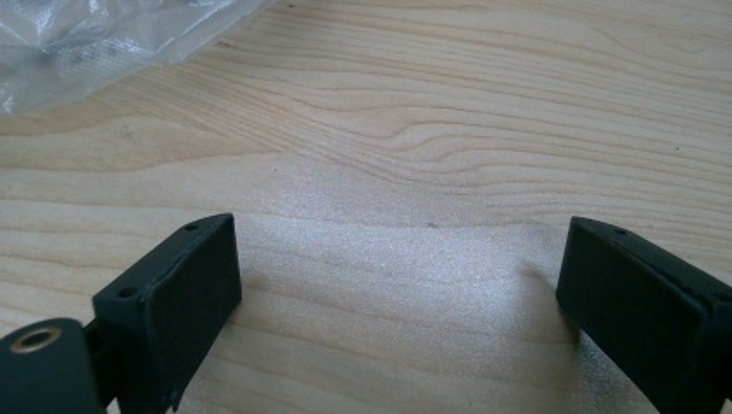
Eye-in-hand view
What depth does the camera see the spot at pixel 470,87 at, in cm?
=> Approx. 13.6 cm.
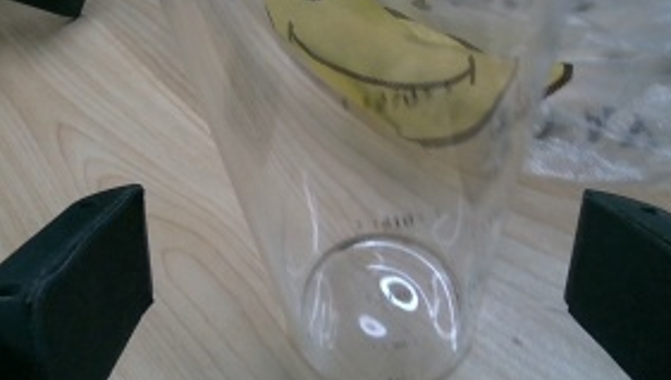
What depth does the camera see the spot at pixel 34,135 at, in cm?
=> Approx. 23.4 cm.
